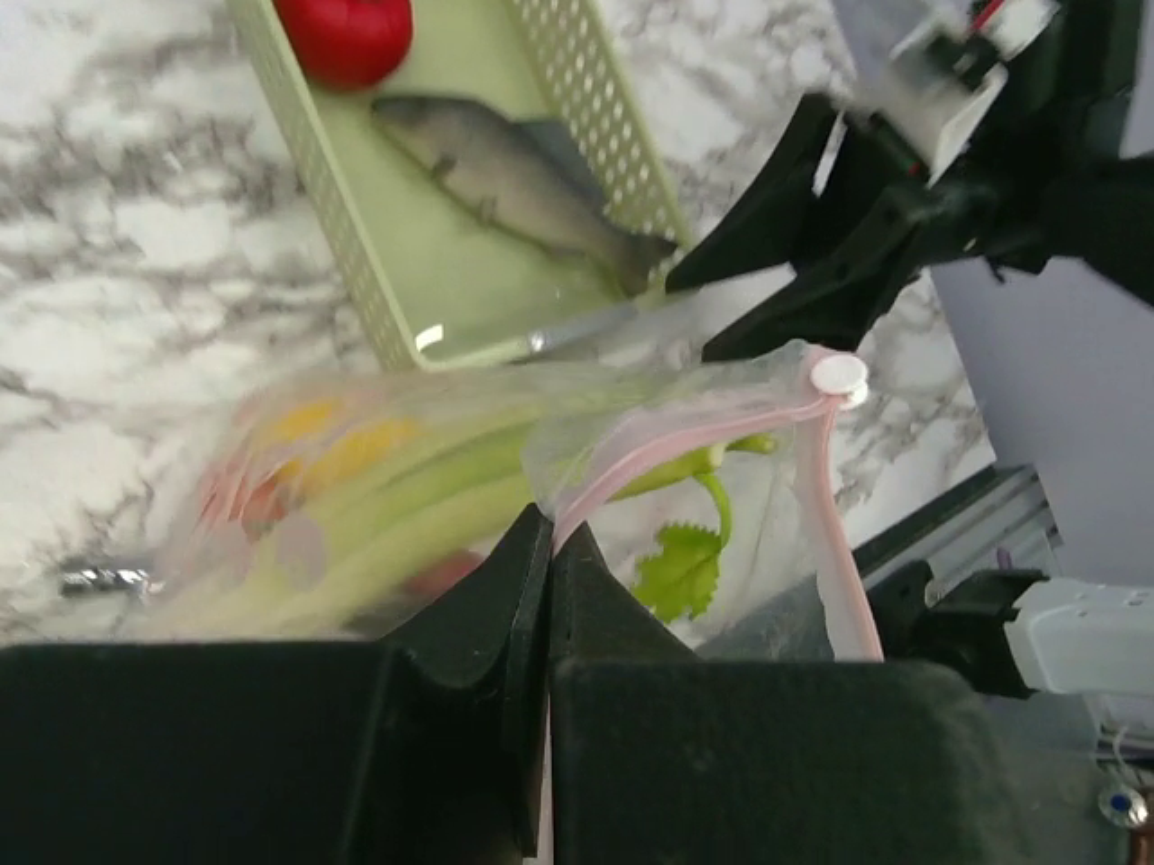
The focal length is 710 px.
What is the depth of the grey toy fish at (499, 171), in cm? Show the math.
Real size ~ 19.5 cm
Edges: (399, 96), (646, 283)
Size in the image = sqrt((646 - 399)**2 + (283 - 96)**2) = 310 px
Depth = focal length * real size / size in the image = 710 * 19.5 / 310 = 44.7 cm
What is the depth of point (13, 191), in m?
0.358
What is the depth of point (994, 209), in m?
0.342
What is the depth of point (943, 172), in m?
0.334
